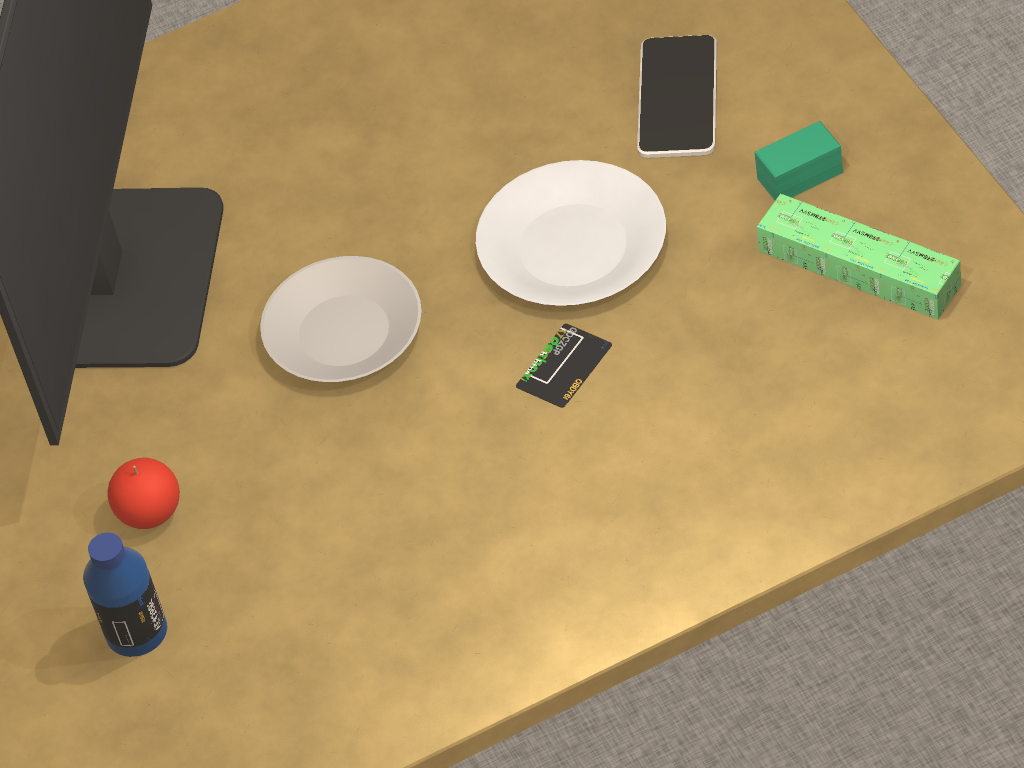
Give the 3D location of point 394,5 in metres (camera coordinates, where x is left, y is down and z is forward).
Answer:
(0.120, -0.385, 3.497)

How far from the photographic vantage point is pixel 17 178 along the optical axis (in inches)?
116.13

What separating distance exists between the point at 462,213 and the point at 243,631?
0.508 metres

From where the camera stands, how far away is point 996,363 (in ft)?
10.219

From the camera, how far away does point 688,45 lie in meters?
3.399

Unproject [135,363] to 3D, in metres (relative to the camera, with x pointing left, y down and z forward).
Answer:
(0.354, -0.019, 3.233)

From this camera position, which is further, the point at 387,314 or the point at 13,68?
the point at 387,314

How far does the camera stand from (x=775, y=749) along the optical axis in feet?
12.273

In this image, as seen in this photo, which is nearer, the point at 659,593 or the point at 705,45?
the point at 659,593

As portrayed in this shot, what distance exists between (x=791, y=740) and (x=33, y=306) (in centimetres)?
113.8

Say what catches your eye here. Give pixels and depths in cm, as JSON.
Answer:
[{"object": "block", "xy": [799, 161], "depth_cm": 324.1}, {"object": "monitor", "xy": [69, 217], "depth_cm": 310.6}]

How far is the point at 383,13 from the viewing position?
3.492 metres

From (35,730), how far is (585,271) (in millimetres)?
679

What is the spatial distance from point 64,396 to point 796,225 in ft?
2.279

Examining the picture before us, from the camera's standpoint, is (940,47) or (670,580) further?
(940,47)

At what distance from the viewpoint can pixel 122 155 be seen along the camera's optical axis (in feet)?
11.202

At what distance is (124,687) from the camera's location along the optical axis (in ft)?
9.886

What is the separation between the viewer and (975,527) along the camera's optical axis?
12.764 ft
